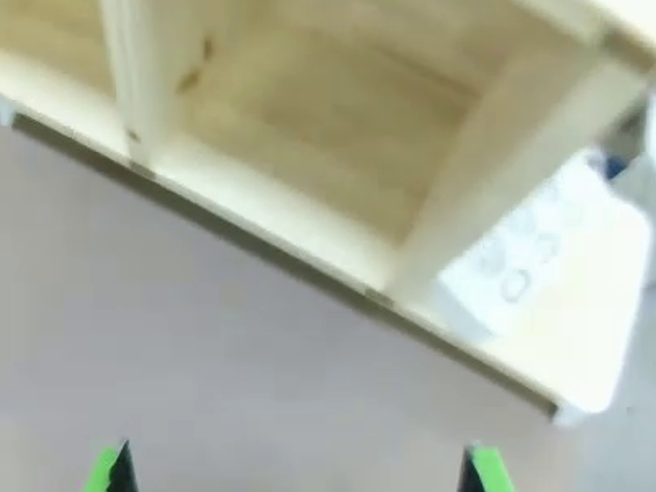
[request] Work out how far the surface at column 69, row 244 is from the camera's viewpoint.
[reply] 0.437 meters
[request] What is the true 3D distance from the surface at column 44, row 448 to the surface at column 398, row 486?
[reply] 0.267 meters
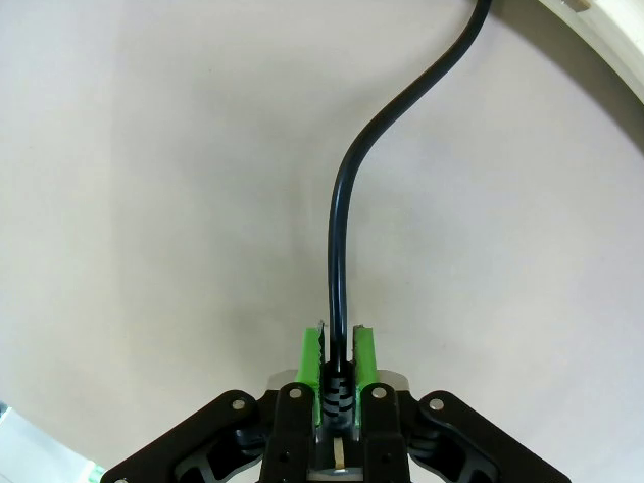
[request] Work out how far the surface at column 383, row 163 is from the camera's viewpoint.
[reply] 0.167 meters
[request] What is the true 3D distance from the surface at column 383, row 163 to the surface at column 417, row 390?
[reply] 0.131 meters
